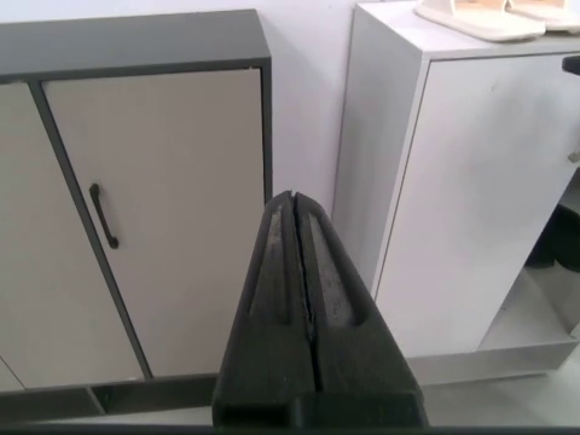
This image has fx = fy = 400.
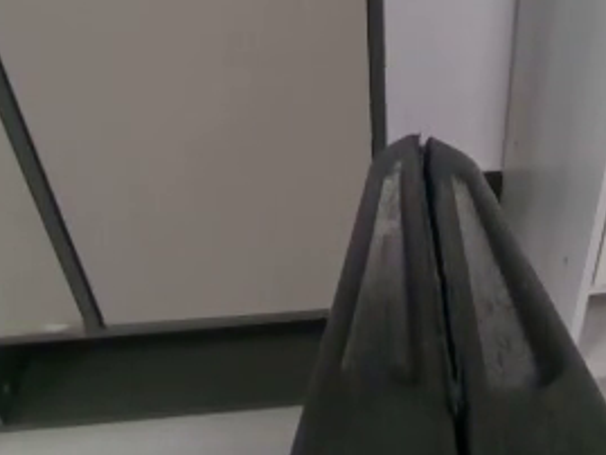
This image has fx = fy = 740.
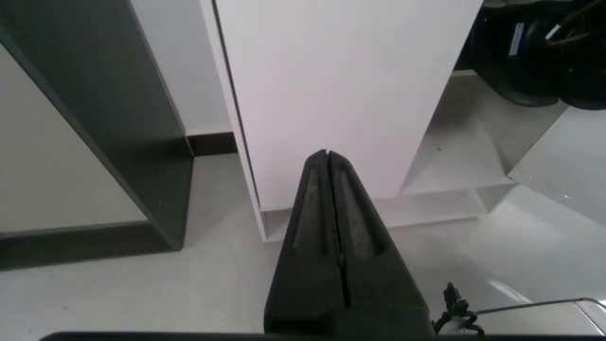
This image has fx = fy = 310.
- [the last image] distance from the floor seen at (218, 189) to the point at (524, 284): 73.2 cm
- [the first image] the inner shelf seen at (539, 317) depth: 102.6 cm
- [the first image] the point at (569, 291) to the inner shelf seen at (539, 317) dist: 11.2 cm
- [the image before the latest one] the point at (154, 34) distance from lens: 49.3 cm
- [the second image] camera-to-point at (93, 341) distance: 81.3 cm
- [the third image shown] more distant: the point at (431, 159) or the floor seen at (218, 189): the floor seen at (218, 189)
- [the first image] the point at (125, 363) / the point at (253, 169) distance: 51.4 cm
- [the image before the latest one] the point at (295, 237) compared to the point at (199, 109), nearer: the point at (199, 109)
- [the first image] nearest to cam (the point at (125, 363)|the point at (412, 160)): the point at (412, 160)
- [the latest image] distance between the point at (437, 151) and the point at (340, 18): 44.1 cm
